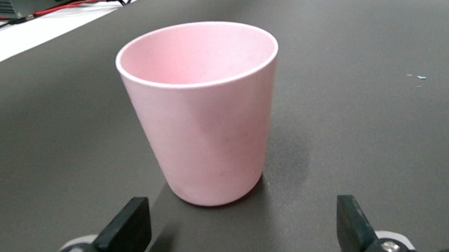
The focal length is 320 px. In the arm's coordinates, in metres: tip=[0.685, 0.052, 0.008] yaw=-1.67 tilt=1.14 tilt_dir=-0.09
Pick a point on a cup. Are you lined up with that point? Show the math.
Cup: at (201, 109)
Where the gripper would land if lowered straight down: (245, 217)
Gap right in the image ≈ -0.013 m
Gap up in the image ≈ 0.000 m
Image right, in the arm's axes = (cos(yaw), sin(yaw)) = (cos(-1.67), sin(-1.67)) = (-0.099, -0.995)
Image up, in the arm's axes = (-sin(yaw), cos(yaw)) = (0.995, -0.099)
Move = gap right · image right + gap up · image up = -0.013 · (-0.099, -0.995) + 0.000 · (0.995, -0.099) = (0.001, 0.013) m
Goal = tip + move = (0.685, 0.052) + (0.001, 0.013) = (0.686, 0.065) m
Distance to move = √(0.001² + 0.013²) = 0.013 m
Lined up (within 0.02 m)? 0.013 < 0.02, so yes
